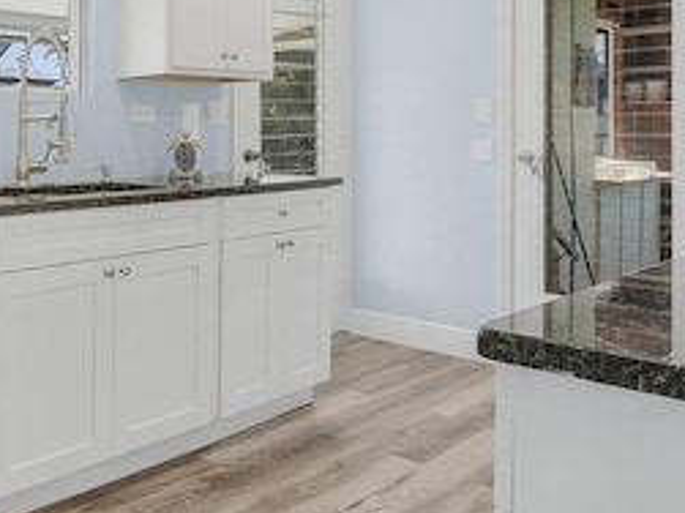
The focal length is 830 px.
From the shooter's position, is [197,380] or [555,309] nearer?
[555,309]

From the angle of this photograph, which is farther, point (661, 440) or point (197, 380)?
point (197, 380)

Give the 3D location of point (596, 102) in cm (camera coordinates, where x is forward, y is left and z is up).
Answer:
(392, -112, 72)

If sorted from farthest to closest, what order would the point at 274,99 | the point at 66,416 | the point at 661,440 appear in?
the point at 274,99 > the point at 66,416 > the point at 661,440

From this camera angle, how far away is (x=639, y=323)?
895mm

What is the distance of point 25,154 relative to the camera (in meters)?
2.92

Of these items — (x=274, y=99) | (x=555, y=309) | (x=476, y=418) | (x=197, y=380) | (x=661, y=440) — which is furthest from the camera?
(x=274, y=99)

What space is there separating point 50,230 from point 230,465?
111 cm

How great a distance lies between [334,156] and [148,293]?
83.2 inches

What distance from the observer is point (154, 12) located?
3.15 m

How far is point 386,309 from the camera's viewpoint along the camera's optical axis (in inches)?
187

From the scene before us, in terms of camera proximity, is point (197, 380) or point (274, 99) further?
point (274, 99)

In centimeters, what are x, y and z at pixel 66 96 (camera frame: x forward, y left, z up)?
(311, 110, 63)

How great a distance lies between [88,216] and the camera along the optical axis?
2.53m

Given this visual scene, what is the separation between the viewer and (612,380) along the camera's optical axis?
0.78 metres

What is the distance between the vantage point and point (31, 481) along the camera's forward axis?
2467mm

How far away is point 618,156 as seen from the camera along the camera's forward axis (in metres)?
3.89

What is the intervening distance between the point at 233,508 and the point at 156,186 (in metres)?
1.21

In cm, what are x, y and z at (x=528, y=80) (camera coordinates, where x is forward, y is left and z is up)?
(409, -87, 86)

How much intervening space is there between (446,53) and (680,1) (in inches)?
44.0

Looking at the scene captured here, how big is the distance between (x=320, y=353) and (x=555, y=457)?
2.77m

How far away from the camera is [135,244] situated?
2.71 m

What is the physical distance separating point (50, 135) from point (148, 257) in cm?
73
